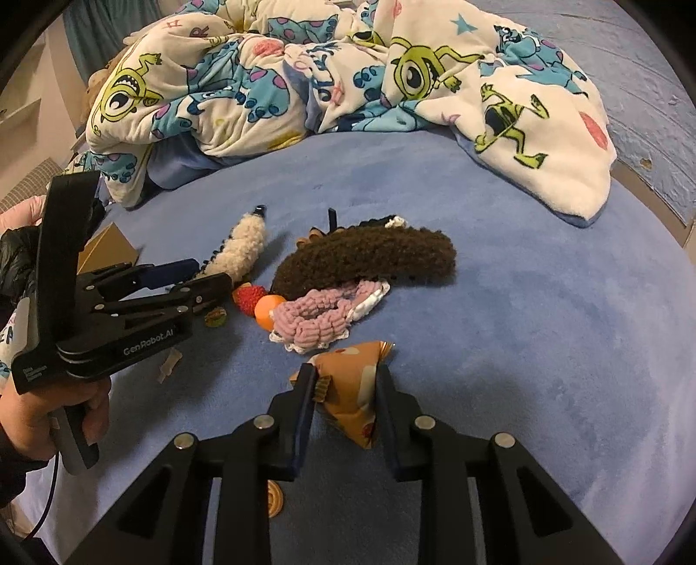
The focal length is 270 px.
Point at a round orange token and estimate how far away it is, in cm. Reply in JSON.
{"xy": [266, 303], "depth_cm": 17.6}
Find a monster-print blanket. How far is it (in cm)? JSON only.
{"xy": [511, 120], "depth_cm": 19.6}
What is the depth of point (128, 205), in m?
0.585
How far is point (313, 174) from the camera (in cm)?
33.4
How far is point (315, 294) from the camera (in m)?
0.171
